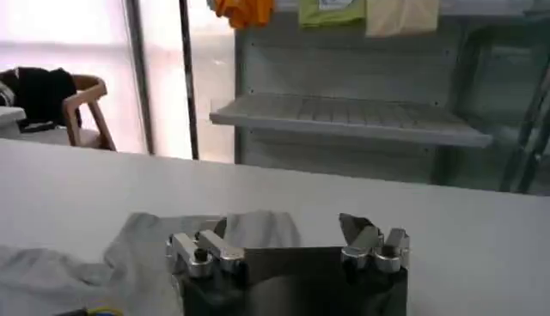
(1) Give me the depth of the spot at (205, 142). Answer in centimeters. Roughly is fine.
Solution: 117 cm
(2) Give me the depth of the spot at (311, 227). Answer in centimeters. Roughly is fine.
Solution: 30 cm
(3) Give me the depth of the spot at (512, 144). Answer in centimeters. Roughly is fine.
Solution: 77 cm
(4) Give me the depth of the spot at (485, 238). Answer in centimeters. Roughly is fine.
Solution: 30 cm
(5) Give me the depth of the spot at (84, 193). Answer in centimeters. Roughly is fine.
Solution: 35 cm
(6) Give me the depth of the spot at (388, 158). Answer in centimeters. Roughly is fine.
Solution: 126 cm
